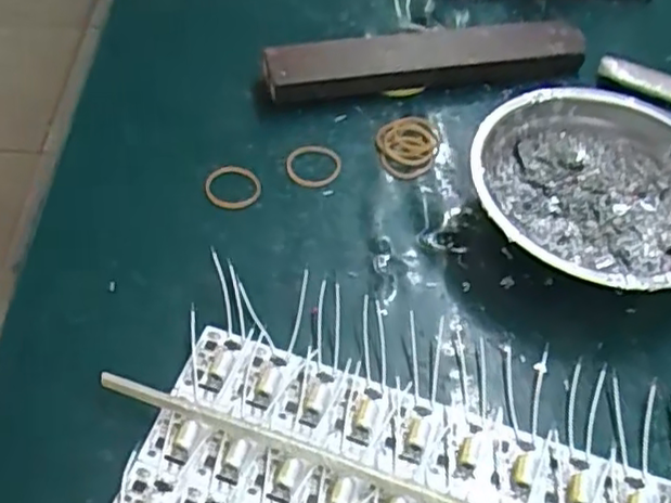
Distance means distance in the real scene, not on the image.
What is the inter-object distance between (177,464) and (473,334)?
0.482ft

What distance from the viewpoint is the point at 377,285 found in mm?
354

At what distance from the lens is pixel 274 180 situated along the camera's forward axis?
393 millimetres

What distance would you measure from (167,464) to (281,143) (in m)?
0.19

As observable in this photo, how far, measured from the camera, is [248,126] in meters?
0.41

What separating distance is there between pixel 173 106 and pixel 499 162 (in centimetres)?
18.4

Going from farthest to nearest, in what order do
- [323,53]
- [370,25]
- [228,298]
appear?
1. [370,25]
2. [323,53]
3. [228,298]

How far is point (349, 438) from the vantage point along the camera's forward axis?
30.5 cm

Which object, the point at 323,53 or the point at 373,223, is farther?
the point at 323,53

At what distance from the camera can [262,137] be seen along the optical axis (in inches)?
16.07

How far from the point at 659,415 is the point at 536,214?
117mm

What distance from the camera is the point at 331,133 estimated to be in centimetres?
41.6

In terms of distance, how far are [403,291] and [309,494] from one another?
11.0 centimetres

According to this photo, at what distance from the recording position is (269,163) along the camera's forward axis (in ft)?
1.31

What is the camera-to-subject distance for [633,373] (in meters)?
0.33

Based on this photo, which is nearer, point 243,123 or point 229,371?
point 229,371

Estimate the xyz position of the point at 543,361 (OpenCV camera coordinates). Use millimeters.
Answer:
(95, 50, 334)

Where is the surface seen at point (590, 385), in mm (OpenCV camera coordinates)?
(113, 60, 327)

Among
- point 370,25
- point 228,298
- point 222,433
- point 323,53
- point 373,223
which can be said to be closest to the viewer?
point 222,433

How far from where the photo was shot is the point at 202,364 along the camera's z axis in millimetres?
322

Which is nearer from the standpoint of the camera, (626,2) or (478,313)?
(478,313)

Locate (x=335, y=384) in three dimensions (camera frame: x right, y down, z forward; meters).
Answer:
(0.000, 0.059, 0.318)

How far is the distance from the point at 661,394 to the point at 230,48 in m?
0.31
